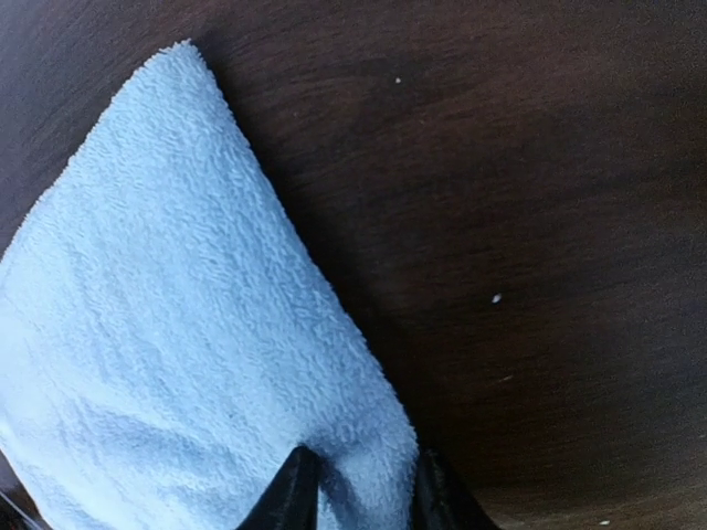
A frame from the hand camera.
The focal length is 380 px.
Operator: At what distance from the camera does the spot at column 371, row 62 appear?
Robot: 8.1 centimeters
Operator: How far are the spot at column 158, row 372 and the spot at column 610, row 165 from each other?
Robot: 13.7 centimeters
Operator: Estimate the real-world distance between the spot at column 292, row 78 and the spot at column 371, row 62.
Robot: 2.1 centimeters
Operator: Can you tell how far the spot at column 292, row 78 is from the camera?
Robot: 8.7 centimeters
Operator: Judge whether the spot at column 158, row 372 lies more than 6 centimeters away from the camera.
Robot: yep
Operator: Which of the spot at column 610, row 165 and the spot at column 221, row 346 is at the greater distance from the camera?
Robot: the spot at column 221, row 346
